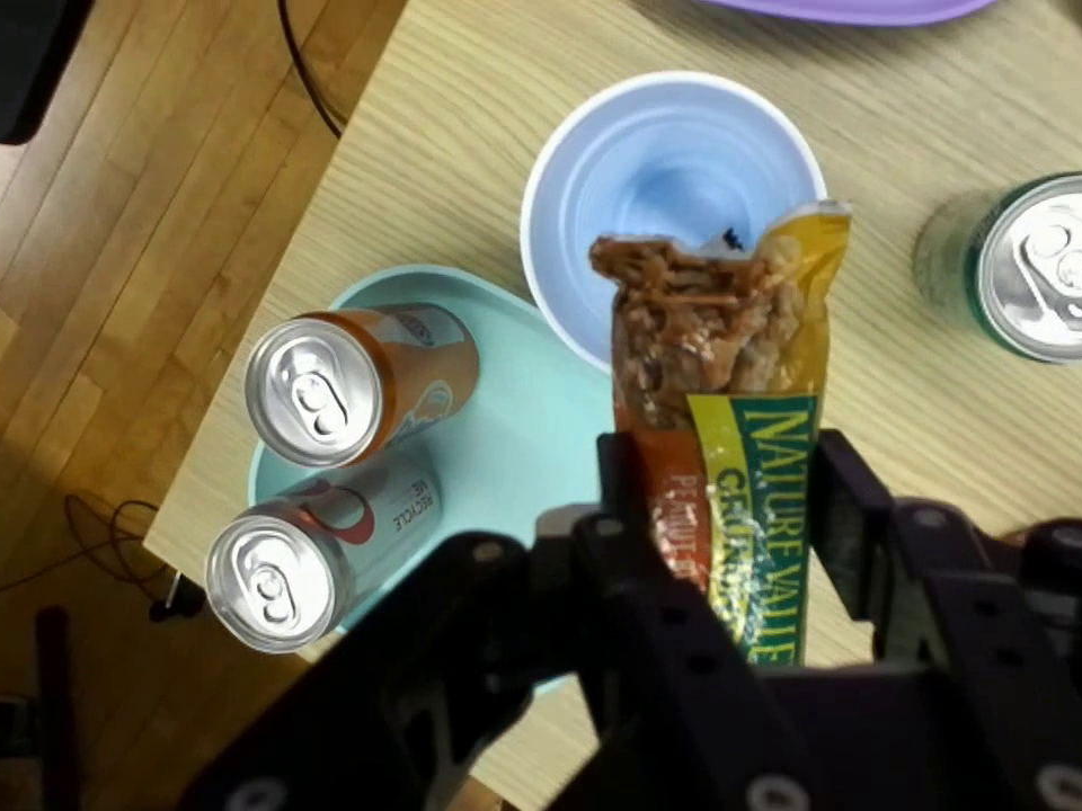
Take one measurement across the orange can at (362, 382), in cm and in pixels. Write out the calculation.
Actual size ≈ 5.3 cm
Edges: (355, 309), (369, 455)
Size in the image = √((369 - 355)² + (455 - 309)²) = 147 px
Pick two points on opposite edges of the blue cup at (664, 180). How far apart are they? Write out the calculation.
Actual size ≈ 8.8 cm
Edges: (530, 288), (765, 100)
Size in the image = √((765 - 530)² + (288 - 100)²) = 301 px
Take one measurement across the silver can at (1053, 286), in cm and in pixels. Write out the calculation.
Actual size ≈ 5.5 cm
Edges: (1030, 182), (1071, 362)
Size in the image = √((1071 - 1030)² + (362 - 182)²) = 185 px
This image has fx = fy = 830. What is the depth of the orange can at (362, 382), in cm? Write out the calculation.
Distance = focal length · actual size / size in the image = 830 · 5.3 / 147 = 29.9 cm
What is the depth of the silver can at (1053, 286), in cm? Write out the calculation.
Distance = focal length · actual size / size in the image = 830 · 5.5 / 185 = 24.7 cm
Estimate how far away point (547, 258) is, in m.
0.265
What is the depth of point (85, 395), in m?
1.296
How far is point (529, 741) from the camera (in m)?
0.424
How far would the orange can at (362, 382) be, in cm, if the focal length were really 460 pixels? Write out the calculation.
Distance = focal length · actual size / size in the image = 460 · 5.3 / 147 = 16.6 cm
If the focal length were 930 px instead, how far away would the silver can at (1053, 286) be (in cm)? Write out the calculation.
Distance = focal length · actual size / size in the image = 930 · 5.5 / 185 = 27.6 cm
